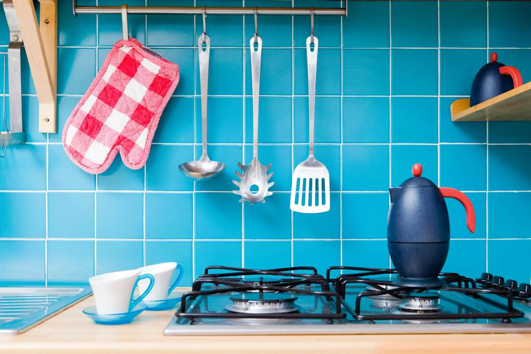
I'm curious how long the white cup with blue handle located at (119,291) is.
0.10m
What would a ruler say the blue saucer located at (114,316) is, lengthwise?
0.10m
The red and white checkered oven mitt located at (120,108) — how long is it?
0.28m
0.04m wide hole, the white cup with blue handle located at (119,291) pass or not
no
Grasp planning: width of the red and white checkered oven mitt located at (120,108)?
0.16m
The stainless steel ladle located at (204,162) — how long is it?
0.30m
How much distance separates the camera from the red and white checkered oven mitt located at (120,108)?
1.46m
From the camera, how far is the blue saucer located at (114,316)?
1.14m
